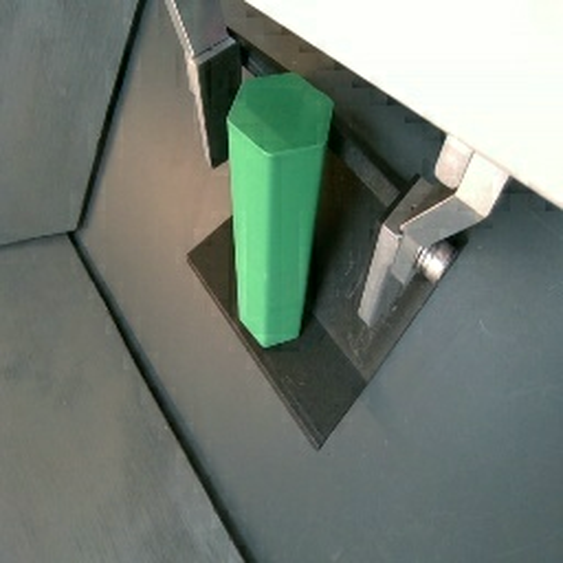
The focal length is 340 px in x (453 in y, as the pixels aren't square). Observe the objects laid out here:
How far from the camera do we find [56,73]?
28.4 cm

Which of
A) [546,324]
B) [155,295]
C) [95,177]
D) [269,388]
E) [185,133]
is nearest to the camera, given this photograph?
[546,324]

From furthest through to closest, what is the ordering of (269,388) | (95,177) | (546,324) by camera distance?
(95,177)
(269,388)
(546,324)

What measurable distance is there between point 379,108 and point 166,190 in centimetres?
17.3

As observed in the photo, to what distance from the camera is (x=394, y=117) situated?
0.181 meters

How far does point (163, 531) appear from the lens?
10.30 inches

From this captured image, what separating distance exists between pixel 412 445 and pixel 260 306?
0.104 m

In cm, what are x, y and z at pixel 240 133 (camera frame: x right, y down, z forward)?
(-1.2, -3.9, 11.9)

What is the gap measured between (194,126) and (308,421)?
0.586 ft

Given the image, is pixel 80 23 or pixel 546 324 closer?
pixel 546 324

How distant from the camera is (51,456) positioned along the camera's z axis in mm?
281

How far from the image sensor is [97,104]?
11.69 inches

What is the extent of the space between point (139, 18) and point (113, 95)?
0.055 m

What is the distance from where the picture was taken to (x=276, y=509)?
0.246 metres

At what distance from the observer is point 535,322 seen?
0.156 metres

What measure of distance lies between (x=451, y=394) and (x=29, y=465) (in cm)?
31.8

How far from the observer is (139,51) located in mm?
281

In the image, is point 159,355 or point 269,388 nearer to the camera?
point 269,388

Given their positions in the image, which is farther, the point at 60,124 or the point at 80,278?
the point at 80,278

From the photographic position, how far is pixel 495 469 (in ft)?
0.555

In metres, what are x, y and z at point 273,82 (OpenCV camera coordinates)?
(-0.001, -0.059, 0.135)

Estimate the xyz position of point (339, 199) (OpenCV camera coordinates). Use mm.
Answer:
(36, -35, 193)

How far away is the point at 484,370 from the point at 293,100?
0.134 m
